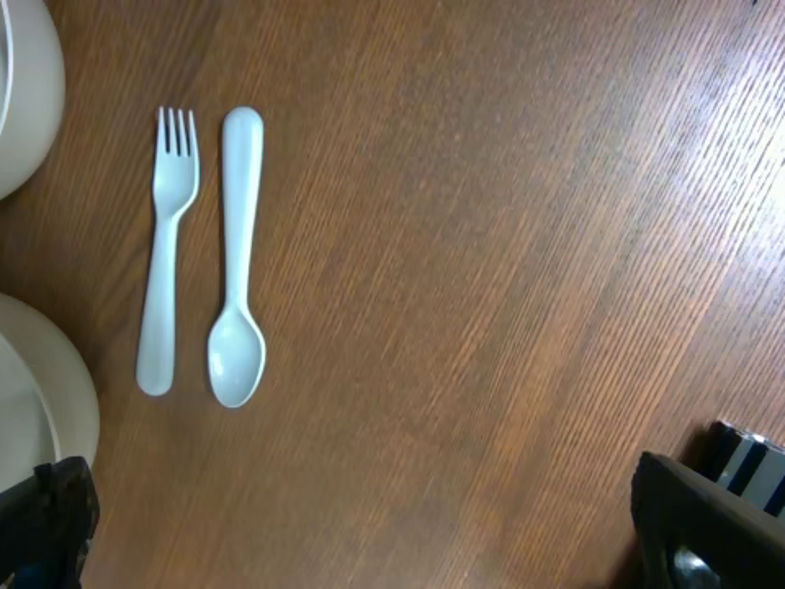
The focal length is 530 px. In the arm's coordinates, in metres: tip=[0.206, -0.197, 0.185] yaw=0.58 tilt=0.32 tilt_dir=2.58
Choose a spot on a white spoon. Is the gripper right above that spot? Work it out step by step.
White spoon: at (236, 341)
Where the gripper would land: (401, 306)
Offset right in the image ~ -0.090 m
Offset up in the image ~ -0.021 m
Image right, in the arm's axes = (cos(yaw), sin(yaw)) = (cos(0.58), sin(0.58)) = (0.836, 0.548)
Image up, in the arm's axes = (-sin(yaw), cos(yaw)) = (-0.548, 0.836)
Move = offset right * image right + offset up * image up = -0.090 * (0.836, 0.548) + (-0.021) * (-0.548, 0.836) = (-0.064, -0.067) m
Target = tip + move = (0.206, -0.197) + (-0.064, -0.067) = (0.142, -0.264) m
Distance to move = sqrt((-0.064)**2 + (-0.067)**2) = 0.093 m
Lined up (within 0.02 m)? 0.093 >= 0.02, so no
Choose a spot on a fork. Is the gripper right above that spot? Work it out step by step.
Fork: at (175, 185)
Where the gripper would land: (401, 306)
Offset right in the image ~ -0.123 m
Offset up in the image ~ 0.065 m
Image right, in the arm's axes = (cos(yaw), sin(yaw)) = (cos(0.58), sin(0.58)) = (0.836, 0.548)
Image up, in the arm's axes = (-sin(yaw), cos(yaw)) = (-0.548, 0.836)
Move = offset right * image right + offset up * image up = -0.123 * (0.836, 0.548) + 0.065 * (-0.548, 0.836) = (-0.138, -0.013) m
Target = tip + move = (0.206, -0.197) + (-0.138, -0.013) = (0.068, -0.210) m
Distance to move = sqrt((-0.138)**2 + (-0.013)**2) = 0.139 m
Lined up (within 0.02 m)? 0.139 >= 0.02, so no
